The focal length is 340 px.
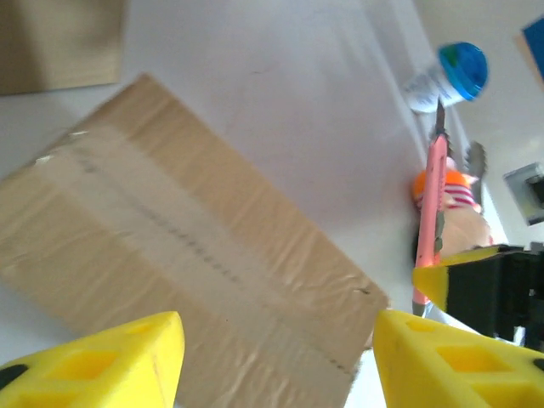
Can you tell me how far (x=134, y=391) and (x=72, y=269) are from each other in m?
0.120

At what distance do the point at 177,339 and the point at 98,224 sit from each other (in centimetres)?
10.7

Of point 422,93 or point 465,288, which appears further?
point 422,93

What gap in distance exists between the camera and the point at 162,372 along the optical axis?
0.260 feet

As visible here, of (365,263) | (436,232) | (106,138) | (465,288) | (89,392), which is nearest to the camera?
(89,392)

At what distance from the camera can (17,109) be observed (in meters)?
0.310

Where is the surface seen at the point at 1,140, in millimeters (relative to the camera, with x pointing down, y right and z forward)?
(-57, -244, 298)

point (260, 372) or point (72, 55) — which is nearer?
point (260, 372)

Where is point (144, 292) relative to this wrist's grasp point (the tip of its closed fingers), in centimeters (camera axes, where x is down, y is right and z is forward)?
(1.2, -6.9, 8.0)

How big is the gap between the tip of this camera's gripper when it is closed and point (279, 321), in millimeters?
116

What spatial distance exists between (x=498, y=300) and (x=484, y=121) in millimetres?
594

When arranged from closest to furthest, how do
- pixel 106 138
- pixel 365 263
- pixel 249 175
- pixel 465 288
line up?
pixel 106 138 → pixel 249 175 → pixel 465 288 → pixel 365 263

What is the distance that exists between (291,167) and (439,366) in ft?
1.274

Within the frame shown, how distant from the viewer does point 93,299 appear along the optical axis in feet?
0.534

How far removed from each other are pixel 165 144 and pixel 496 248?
27.7 cm

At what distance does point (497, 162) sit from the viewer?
0.691 m

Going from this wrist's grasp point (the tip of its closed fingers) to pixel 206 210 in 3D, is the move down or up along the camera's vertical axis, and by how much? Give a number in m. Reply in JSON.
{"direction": "up", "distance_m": 0.031}

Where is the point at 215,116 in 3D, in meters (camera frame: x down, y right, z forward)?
(-0.107, -0.070, 0.409)

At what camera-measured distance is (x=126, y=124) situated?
7.49 inches

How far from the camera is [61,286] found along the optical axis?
0.519ft

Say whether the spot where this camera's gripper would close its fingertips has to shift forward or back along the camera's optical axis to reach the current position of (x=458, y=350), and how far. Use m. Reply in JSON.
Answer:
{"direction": "back", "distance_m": 0.023}

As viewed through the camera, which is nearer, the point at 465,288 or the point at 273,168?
the point at 465,288

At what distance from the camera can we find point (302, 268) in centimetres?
22.0

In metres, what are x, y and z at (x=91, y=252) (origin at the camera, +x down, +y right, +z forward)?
(0.025, -0.091, 0.167)

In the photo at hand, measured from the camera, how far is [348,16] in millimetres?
586

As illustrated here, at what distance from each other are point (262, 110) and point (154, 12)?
176mm

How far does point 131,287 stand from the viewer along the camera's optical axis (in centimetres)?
17.2
